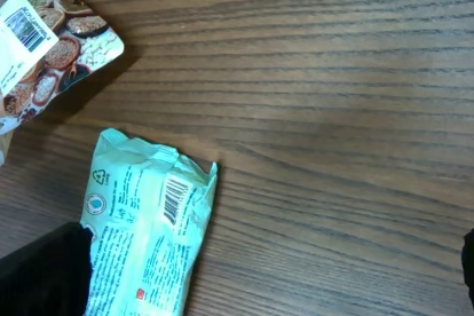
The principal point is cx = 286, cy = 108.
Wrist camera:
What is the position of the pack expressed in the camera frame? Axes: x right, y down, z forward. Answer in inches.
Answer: (-3.1, 2.9, 8.3)
